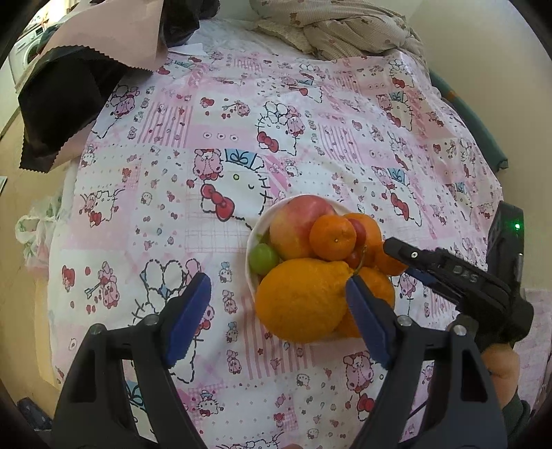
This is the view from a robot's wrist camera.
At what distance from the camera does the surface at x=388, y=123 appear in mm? 519 mm
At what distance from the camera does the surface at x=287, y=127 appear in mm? 383 mm
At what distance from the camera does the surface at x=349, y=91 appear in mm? 558 mm
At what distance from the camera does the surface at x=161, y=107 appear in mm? 298 mm
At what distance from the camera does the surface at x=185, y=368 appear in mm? 162 mm
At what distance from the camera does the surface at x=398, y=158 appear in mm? 449 mm
